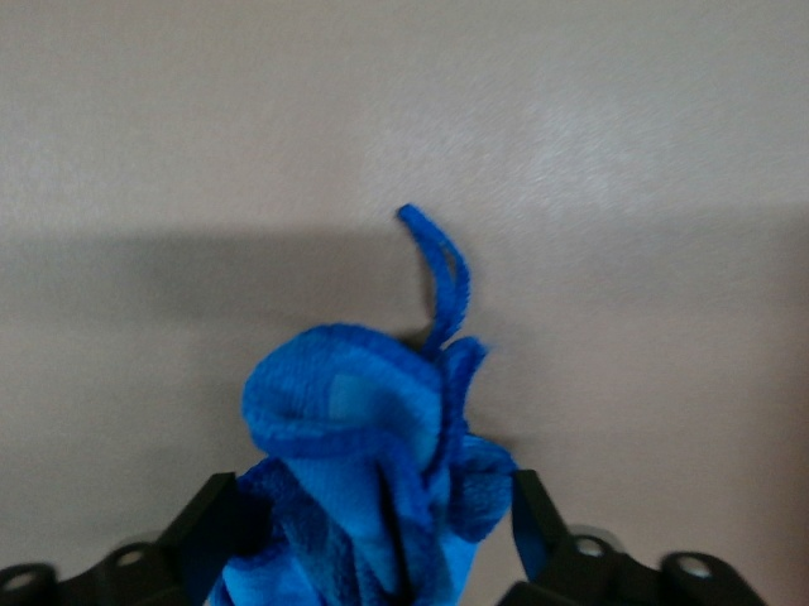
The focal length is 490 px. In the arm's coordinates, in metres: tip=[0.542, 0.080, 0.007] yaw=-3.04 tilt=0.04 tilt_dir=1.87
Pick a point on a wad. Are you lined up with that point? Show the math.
Wad: at (354, 429)
Where the gripper would land: (375, 482)
Offset right in the image ≈ -0.003 m
Offset up in the image ≈ 0.034 m
Image right, in the arm's axes = (cos(yaw), sin(yaw)) = (cos(-3.04), sin(-3.04)) = (-0.995, -0.101)
Image up, in the arm's axes = (-sin(yaw), cos(yaw)) = (0.101, -0.995)
Move = offset right * image right + offset up * image up = -0.003 * (-0.995, -0.101) + 0.034 * (0.101, -0.995) = (0.006, -0.034) m
New position = tip + move = (0.542, 0.080) + (0.006, -0.034) = (0.548, 0.046) m
Length of the move = sqrt(0.006^2 + (-0.034)^2) = 0.035 m
Lined up (within 0.02 m)? 0.035 >= 0.02, so no
